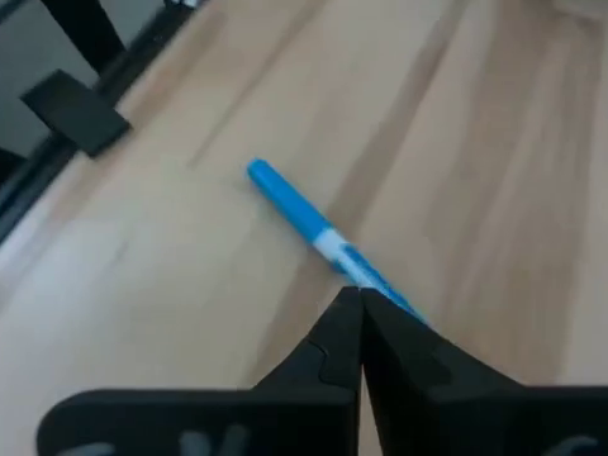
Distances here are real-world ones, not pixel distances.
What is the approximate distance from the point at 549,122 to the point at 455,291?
0.325 feet

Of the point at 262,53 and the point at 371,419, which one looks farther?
the point at 262,53

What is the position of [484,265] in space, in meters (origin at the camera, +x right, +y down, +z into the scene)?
(0.073, 0.015, 0.163)

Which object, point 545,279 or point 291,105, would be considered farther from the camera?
point 291,105

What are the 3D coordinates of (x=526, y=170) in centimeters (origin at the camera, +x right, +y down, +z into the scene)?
(10.0, -2.6, 18.0)

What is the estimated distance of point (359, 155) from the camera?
189mm

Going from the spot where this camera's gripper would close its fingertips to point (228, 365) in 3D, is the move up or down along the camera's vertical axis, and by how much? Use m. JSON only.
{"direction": "down", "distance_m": 0.032}

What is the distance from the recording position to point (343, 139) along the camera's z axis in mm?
193

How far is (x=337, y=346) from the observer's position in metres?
0.071

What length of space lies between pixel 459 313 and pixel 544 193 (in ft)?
0.225

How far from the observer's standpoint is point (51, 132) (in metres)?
0.200

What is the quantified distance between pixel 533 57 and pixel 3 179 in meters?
0.275

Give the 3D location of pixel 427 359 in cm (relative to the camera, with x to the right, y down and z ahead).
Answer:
(2.0, 2.1, 6.6)

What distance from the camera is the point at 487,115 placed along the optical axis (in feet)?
0.636

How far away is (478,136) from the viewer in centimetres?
18.9

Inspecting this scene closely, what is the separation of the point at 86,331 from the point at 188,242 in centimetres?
5.2

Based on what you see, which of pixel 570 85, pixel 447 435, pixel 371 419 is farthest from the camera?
pixel 570 85

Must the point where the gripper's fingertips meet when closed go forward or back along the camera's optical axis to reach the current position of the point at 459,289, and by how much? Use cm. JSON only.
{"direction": "forward", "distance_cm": 5.2}

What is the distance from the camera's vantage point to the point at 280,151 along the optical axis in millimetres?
193

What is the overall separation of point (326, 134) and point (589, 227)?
0.397 ft

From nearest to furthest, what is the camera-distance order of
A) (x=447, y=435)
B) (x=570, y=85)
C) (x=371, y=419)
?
(x=447, y=435) → (x=371, y=419) → (x=570, y=85)

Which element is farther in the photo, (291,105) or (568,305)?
(291,105)

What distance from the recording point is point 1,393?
156mm

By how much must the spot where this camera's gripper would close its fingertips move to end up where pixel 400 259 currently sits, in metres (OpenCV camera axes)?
(0.025, -0.006, 0.059)

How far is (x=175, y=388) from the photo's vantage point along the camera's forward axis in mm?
155

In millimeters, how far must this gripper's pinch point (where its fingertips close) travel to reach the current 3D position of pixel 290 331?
57

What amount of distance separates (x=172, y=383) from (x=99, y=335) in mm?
36
